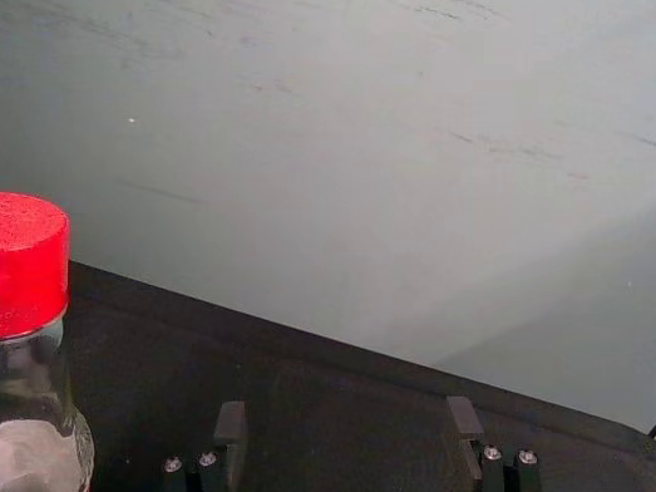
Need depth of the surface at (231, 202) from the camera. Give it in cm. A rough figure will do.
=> About 69 cm from the camera.
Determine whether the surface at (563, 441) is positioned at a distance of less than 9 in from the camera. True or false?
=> false
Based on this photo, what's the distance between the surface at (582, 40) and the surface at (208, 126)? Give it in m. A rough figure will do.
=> roughly 0.45 m
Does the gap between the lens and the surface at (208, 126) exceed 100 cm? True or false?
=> false
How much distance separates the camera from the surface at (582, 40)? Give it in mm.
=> The camera is 546 mm from the surface at (582, 40).
